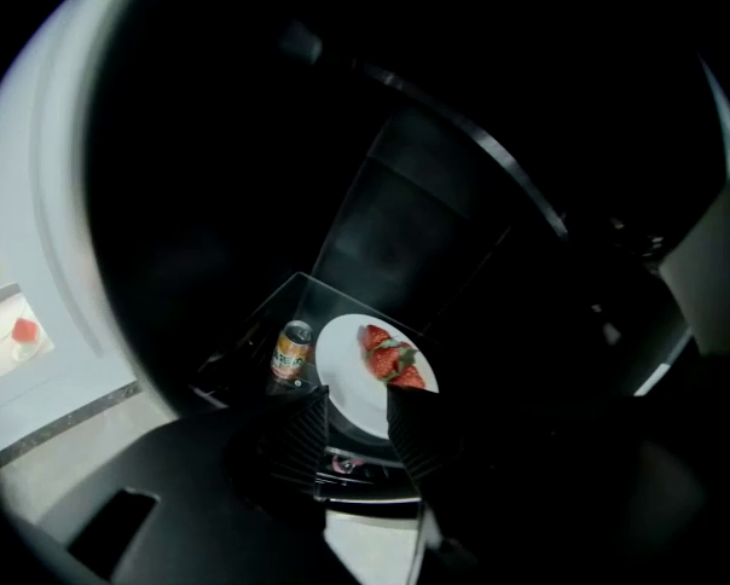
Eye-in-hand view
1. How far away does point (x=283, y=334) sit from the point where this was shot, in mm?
I'd say 293 mm.
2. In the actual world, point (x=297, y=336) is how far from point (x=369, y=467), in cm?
Approximately 31.7 cm.
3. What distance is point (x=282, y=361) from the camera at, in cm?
Looks like 30.5 cm.
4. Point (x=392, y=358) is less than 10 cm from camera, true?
no
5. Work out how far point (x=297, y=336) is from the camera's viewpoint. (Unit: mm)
Its depth is about 305 mm.
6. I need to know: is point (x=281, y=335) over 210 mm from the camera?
yes
